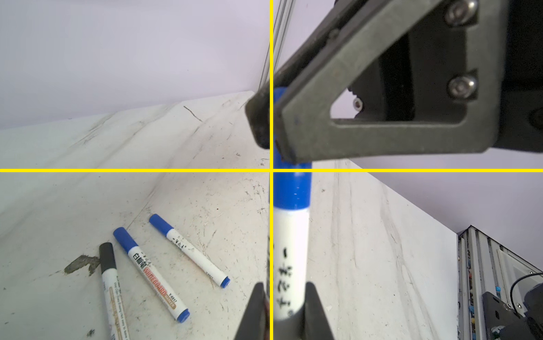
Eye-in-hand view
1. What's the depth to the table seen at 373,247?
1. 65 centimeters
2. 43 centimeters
2
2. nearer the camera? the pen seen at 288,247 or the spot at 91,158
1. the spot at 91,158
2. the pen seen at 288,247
2
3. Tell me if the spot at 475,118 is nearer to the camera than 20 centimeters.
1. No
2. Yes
2
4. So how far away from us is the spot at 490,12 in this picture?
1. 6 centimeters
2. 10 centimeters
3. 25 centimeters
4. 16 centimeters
1
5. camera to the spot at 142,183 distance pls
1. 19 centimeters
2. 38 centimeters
2
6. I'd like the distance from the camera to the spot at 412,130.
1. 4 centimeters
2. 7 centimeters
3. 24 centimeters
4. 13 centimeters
2
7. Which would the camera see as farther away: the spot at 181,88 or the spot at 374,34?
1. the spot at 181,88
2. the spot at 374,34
1
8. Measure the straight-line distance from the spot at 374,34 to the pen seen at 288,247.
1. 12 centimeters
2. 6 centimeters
2
